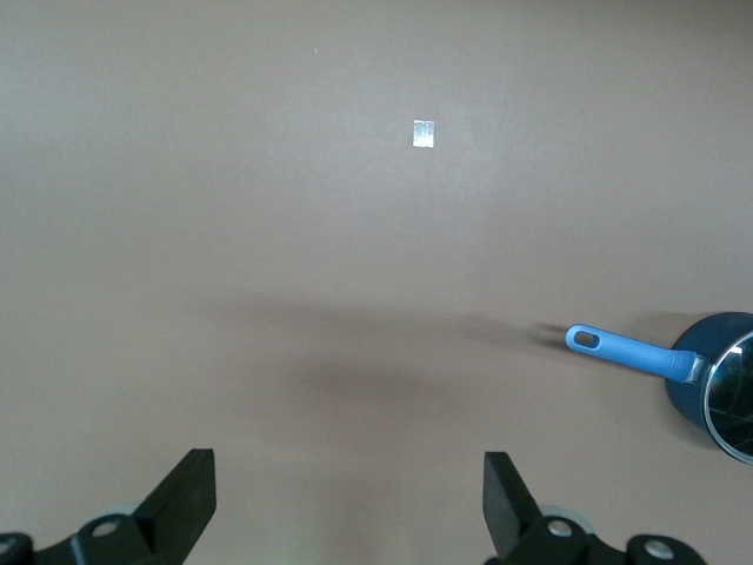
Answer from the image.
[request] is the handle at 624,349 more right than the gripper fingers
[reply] Yes
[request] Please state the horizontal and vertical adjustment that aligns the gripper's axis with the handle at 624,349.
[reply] Right: 0.270 m / down: 0.031 m
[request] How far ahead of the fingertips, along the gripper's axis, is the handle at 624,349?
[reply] 0.319 m
